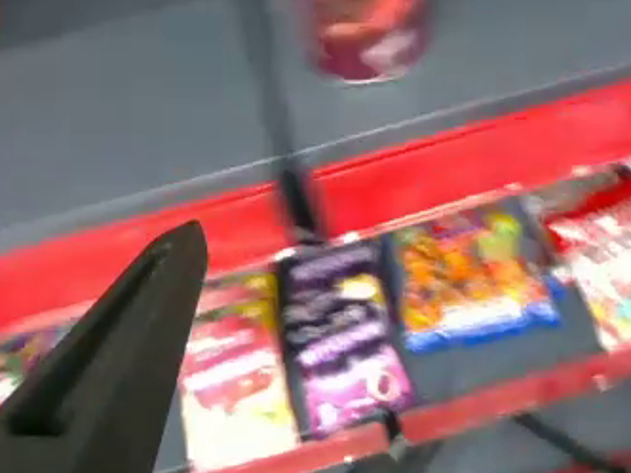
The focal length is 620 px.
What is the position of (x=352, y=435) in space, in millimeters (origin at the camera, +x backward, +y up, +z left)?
(-639, -210, -40)

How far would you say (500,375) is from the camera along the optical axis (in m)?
0.62

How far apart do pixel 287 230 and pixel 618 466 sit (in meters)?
0.90

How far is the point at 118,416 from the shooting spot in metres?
0.09

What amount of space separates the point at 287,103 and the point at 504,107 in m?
0.11

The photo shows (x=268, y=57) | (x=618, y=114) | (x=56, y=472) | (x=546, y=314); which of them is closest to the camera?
(x=56, y=472)

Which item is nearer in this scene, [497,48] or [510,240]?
[497,48]

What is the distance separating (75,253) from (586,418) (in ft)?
2.99

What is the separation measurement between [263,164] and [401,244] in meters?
0.42

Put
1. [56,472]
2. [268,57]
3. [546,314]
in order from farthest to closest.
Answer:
[546,314]
[268,57]
[56,472]

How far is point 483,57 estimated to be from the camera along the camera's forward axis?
303 millimetres

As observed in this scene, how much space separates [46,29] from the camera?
39.4 cm

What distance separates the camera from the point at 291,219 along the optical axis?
0.30 meters

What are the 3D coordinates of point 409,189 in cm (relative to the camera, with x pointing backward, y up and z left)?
(-29.4, 2.2, -4.5)

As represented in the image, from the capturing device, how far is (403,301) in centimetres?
66.3

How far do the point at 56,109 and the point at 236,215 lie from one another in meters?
0.13

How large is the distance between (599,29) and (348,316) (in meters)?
0.45

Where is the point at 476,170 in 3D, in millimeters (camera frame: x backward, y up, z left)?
(-291, 32, -77)

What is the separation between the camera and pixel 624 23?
0.30 m

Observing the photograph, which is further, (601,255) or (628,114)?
(601,255)

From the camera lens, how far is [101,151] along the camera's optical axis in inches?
12.83

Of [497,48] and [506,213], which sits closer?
[497,48]

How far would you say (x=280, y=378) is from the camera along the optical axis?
66.2 centimetres
